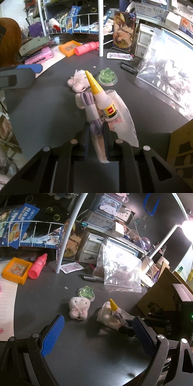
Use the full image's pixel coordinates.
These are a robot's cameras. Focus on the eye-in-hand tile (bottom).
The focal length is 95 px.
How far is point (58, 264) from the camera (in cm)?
24.4
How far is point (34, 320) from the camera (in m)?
0.144
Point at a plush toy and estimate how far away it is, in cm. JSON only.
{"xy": [79, 308], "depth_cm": 18.7}
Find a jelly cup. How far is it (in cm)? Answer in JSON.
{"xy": [86, 291], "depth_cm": 24.5}
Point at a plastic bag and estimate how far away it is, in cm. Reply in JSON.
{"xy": [120, 271], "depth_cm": 33.8}
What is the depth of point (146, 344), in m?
0.070
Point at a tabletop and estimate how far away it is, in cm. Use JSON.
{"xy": [91, 355], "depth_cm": 14.6}
